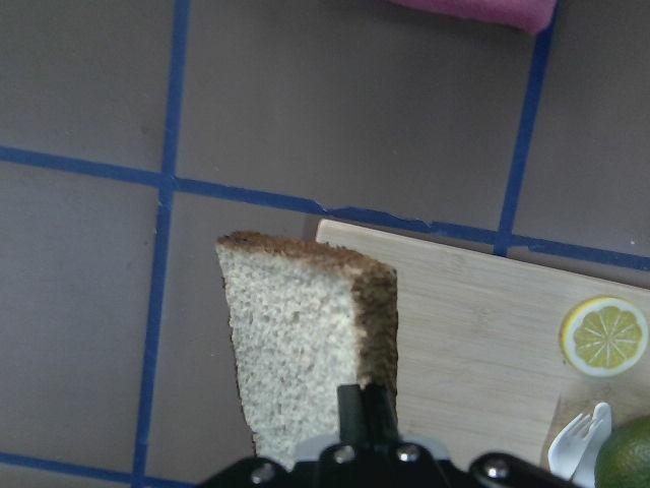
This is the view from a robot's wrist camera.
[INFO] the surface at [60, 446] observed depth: 0.37 meters
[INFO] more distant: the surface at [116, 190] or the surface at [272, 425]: the surface at [116, 190]
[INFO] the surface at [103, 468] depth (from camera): 0.37 meters
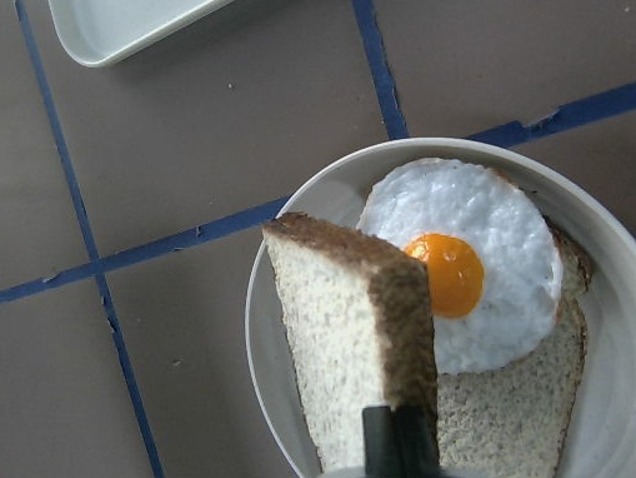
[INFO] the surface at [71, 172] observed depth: 0.40 meters
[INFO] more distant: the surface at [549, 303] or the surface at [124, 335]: the surface at [124, 335]
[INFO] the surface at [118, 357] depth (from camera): 0.41 meters
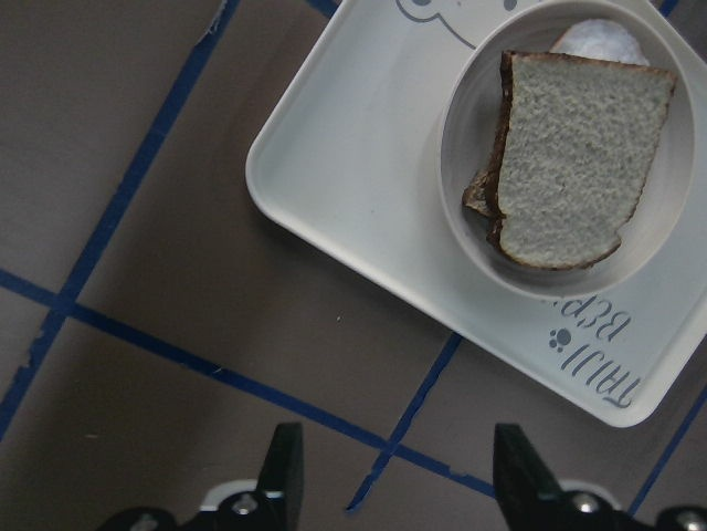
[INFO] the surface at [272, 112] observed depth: 0.30 meters
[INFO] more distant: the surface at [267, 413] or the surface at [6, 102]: the surface at [267, 413]
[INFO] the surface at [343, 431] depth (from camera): 0.37 meters
